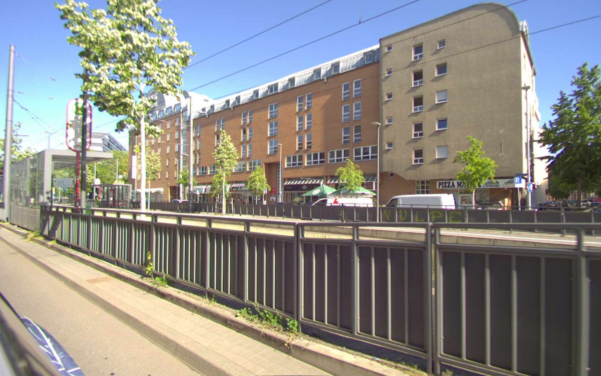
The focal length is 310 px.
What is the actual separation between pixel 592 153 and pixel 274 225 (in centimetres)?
3021

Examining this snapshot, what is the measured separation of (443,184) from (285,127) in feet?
78.9

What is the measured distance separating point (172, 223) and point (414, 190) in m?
25.7

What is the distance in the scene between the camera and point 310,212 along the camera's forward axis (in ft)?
56.1

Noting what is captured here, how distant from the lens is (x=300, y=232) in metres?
13.7

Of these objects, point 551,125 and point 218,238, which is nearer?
point 218,238

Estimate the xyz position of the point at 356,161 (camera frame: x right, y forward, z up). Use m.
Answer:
(7.44, 38.57, 3.03)

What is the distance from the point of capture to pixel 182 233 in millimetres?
12873

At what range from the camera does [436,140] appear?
31573 millimetres

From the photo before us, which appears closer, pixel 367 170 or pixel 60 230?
pixel 60 230

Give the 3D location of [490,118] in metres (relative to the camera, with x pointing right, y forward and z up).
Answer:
(17.75, 28.55, 6.09)

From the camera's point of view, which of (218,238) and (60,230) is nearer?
(60,230)

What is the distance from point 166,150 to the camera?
234ft

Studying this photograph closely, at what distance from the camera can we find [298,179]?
4575 centimetres

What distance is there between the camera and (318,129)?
1671 inches

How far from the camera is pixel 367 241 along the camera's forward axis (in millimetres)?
10826

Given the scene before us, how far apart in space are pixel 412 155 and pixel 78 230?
3162 cm

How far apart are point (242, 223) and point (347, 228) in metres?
6.63

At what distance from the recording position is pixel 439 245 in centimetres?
999

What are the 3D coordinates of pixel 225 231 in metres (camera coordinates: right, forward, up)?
(-3.30, 14.68, -2.01)

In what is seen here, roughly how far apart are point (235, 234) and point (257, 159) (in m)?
38.6

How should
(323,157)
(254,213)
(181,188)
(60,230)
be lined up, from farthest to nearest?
1. (181,188)
2. (323,157)
3. (254,213)
4. (60,230)

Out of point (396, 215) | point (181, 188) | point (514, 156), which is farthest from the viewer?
point (181, 188)
